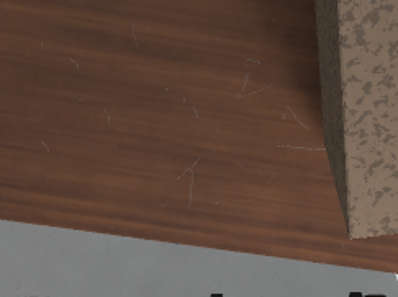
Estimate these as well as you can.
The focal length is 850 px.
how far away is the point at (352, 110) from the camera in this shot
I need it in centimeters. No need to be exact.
29 cm
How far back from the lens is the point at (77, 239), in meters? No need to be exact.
0.89 m
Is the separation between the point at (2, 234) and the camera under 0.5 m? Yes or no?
No
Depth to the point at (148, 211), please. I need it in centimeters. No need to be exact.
39 cm
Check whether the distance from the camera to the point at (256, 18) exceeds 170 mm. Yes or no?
Yes
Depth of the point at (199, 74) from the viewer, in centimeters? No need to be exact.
35 cm
